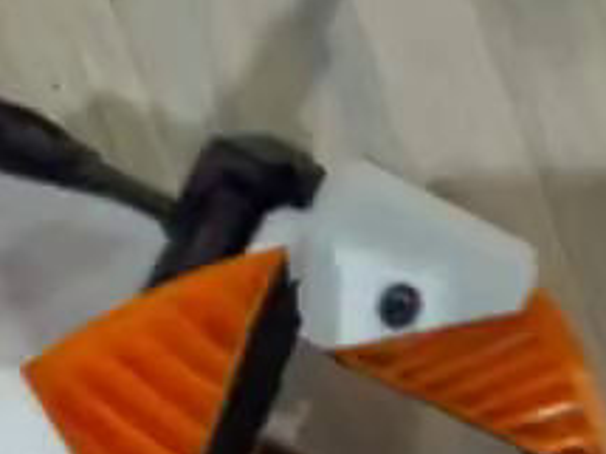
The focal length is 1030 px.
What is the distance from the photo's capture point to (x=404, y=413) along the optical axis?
16.81 inches

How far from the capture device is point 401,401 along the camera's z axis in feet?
1.401

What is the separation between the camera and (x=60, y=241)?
0.723 feet

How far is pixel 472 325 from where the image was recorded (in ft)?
0.806

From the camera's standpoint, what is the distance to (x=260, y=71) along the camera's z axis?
0.434m

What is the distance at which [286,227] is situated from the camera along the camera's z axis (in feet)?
0.782

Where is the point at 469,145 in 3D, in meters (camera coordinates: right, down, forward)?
(0.068, -0.033, 0.416)

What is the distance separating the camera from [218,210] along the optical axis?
0.239m

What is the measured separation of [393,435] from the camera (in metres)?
0.428

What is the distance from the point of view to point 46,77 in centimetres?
45.5
